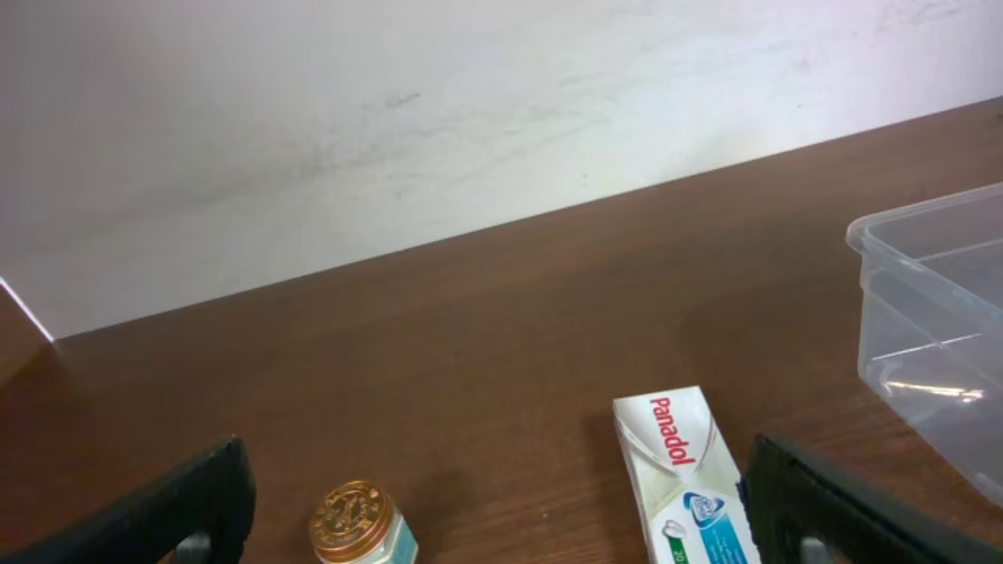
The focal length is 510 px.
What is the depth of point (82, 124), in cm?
54.7
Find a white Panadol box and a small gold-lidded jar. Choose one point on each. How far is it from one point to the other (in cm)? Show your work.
White Panadol box: at (680, 464), depth ≈ 25.0 cm
Small gold-lidded jar: at (361, 533), depth ≈ 23.0 cm
Difference in the image plane ≈ 15.4 cm
Depth difference = 25.0 − 23.0 = 2.0 cm
Straight-line distance = √(difference in the image plane² + depth difference²) = √(15.4² + 2.0²) = 15.5 cm
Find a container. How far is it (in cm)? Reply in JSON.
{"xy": [928, 243], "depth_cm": 27.6}
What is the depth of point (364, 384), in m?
0.42
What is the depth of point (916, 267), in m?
0.23
